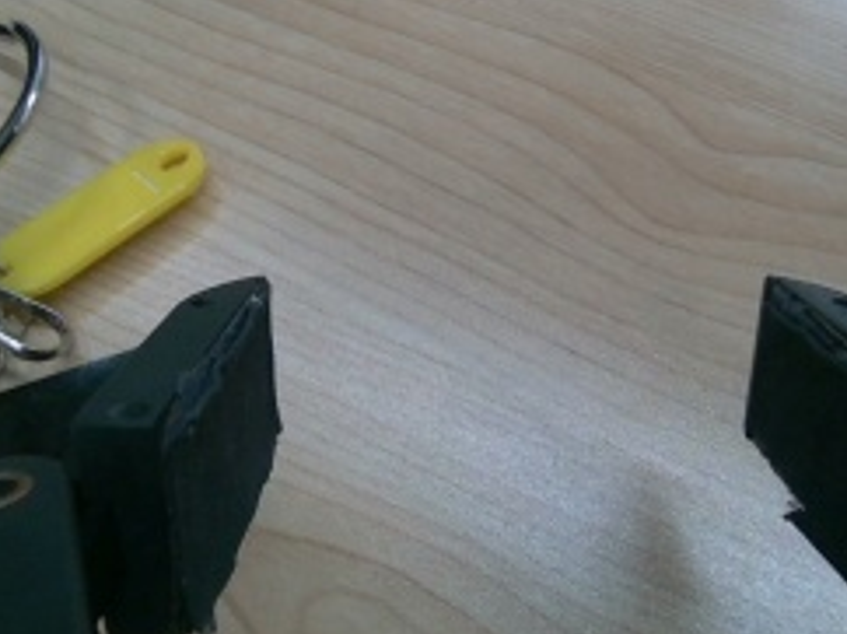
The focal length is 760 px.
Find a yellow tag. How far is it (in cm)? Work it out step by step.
Location: (106, 211)
Edge pixels: (1, 281), (196, 151)
Apparent size = sqrt((196 - 1)**2 + (281 - 151)**2) = 234 px
Actual size ~ 4.5 cm
Depth = focal length * actual size / apparent size = 760 * 4.5 / 234 = 14.6 cm
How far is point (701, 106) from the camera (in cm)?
17.2
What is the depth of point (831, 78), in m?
0.176
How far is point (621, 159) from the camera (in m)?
0.165
